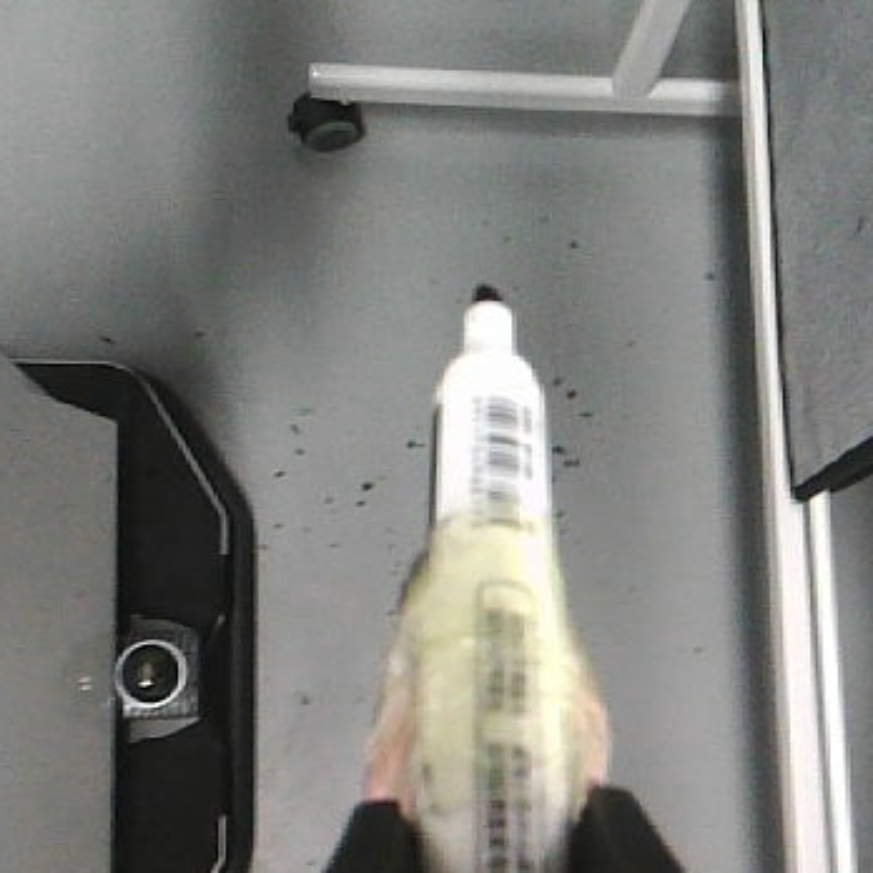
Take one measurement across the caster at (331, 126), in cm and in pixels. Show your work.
Actual size ≈ 6.8 cm
Endpoints: (289, 118), (363, 133)
Apparent size = √((363 - 289)² + (133 - 118)²) = 76 px
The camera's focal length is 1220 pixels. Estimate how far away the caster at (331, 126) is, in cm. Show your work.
Distance from the camera = focal length × actual size / apparent size = 1220 × 6.8 / 76 = 109.2 cm
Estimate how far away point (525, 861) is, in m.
0.106
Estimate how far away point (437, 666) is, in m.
0.122
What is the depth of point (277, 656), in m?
1.046
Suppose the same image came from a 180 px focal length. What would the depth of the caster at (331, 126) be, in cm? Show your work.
Distance from the camera = focal length × actual size / apparent size = 180 × 6.8 / 76 = 16.1 cm
